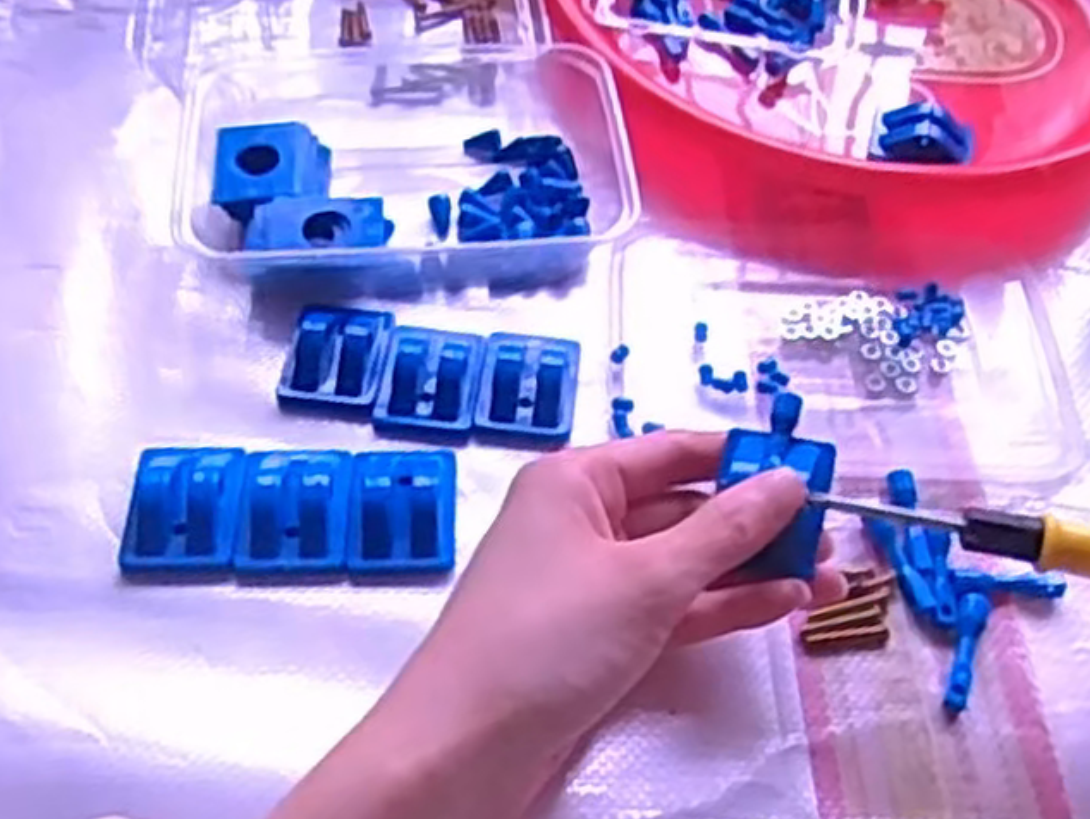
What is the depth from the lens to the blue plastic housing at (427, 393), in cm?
42.4
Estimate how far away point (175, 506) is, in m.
0.379
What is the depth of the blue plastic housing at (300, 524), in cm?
38.6
